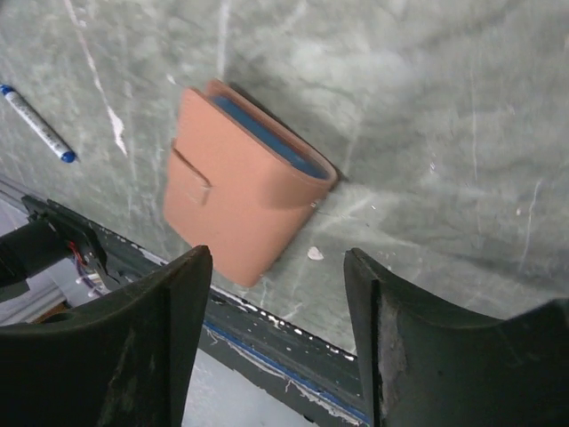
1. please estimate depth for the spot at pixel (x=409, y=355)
7.4 cm.
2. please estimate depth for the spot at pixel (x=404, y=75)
12.0 cm.
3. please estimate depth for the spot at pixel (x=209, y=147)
16.2 cm.
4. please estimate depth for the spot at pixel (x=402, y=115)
12.7 cm.
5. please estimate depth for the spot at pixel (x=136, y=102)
22.5 cm.
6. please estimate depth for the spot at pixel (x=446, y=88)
11.4 cm.
